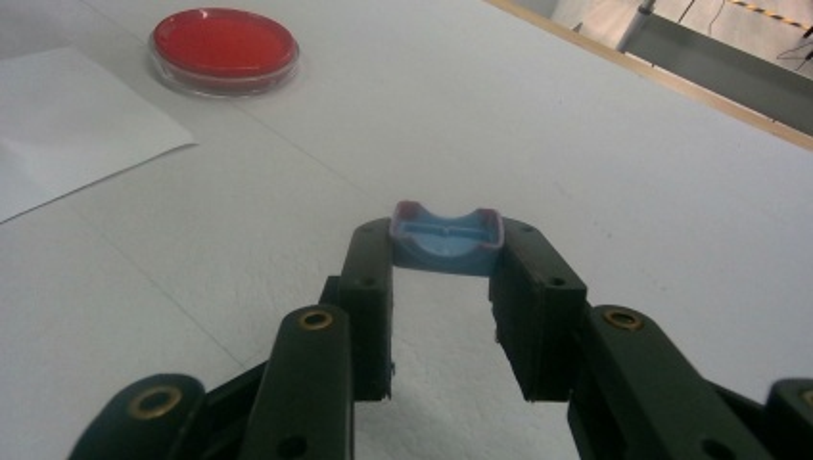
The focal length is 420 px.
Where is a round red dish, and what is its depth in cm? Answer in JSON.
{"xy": [225, 50], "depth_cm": 23.1}
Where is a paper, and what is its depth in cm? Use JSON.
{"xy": [83, 129], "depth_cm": 18.8}
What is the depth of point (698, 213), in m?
0.242
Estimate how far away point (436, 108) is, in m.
0.260
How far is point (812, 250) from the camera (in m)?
0.242
